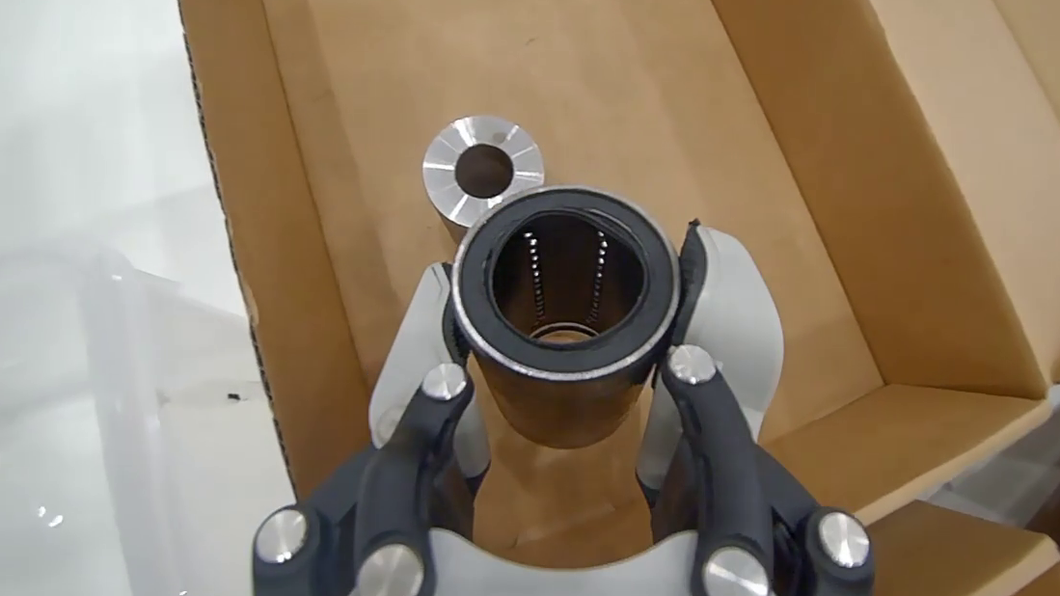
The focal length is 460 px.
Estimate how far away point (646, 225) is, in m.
0.11
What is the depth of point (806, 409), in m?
0.19
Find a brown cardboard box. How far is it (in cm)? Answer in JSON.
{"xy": [743, 8], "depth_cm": 20.1}
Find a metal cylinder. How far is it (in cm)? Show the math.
Location: (581, 365)
Edges: (476, 358), (676, 259)
Size in pixels = √((676 − 476)² + (358 − 259)²) = 223 px
Actual size ≈ 4.9 cm
Distance = focal length × actual size ÷ size in pixels = 460 × 4.9 ÷ 223 = 10.1 cm
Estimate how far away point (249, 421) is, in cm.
16.9
